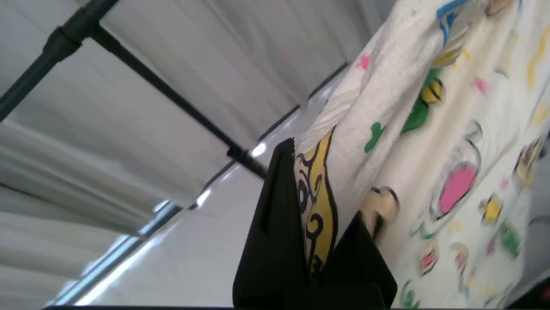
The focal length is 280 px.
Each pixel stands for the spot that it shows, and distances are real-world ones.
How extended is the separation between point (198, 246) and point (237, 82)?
0.958 m

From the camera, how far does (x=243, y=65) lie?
4.748ft

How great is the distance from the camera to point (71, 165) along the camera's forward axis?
134.9cm

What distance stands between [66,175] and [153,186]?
1.332 ft

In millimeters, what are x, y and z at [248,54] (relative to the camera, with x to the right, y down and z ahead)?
(-121, -515, 1418)

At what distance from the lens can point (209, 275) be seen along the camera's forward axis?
1.481 metres

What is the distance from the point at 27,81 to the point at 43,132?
2.805 feet

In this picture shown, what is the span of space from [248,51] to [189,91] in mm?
361

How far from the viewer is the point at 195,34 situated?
50.05 inches

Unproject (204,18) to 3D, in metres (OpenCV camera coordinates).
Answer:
(-0.303, -0.616, 1.246)

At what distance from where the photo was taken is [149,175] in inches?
60.70

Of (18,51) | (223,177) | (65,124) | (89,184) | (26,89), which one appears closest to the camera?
(26,89)

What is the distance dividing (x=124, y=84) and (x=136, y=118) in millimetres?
180

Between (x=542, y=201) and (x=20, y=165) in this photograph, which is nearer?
(x=542, y=201)

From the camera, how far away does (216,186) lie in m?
1.769

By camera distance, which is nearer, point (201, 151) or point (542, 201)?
point (542, 201)

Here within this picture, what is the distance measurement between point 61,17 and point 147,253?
1406mm

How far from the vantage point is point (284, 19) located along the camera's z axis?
4.563 feet

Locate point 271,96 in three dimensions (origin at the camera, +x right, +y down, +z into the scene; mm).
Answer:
(-9, -346, 1612)

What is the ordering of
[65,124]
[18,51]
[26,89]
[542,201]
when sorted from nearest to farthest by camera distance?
[26,89]
[542,201]
[18,51]
[65,124]

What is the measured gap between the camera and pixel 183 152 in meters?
1.610

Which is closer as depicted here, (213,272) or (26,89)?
(26,89)

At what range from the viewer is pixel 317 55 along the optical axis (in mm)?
1574
